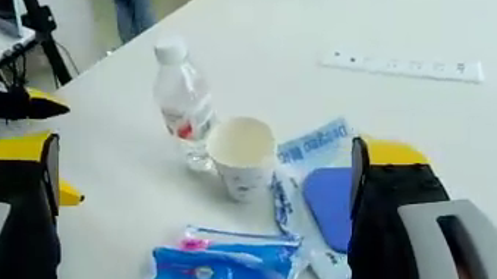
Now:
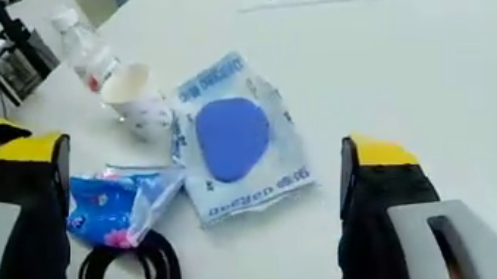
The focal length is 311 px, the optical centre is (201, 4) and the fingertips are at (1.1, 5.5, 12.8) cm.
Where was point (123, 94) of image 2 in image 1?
[241, 157]
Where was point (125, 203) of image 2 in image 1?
out of view
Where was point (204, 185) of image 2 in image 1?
[327, 259]
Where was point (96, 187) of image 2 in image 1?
[195, 259]
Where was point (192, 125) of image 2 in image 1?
[298, 192]
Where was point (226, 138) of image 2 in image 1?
[340, 211]
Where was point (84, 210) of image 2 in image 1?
out of view
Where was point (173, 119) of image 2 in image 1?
[274, 182]
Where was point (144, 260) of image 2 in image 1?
out of view
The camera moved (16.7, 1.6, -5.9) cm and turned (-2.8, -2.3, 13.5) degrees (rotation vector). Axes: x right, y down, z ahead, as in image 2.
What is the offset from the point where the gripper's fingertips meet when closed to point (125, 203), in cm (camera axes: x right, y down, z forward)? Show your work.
Match in image 1: out of view, so can't triangulate
Depth ≈ 24.6 cm
Right of the camera ≈ -7.3 cm
Down from the camera ≈ 18.9 cm
Offset = (right, down, depth) - fingertips = (-7.3, 18.9, 24.6) - (1.1, 5.5, 12.8) = (-8.4, 13.4, 11.8) cm
Would closing now pinch that exact spot? no
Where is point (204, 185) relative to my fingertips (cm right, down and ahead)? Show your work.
Match in image 1: (327, 259)
Lens distortion: too large to triangulate
Depth ≈ 25.9 cm
Right of the camera ≈ 0.2 cm
Down from the camera ≈ 17.1 cm
Offset = (right, down, depth) - fingertips = (0.2, 17.1, 25.9) - (1.1, 5.5, 12.8) = (-0.9, 11.6, 13.1) cm
Would closing now pinch that exact spot? no
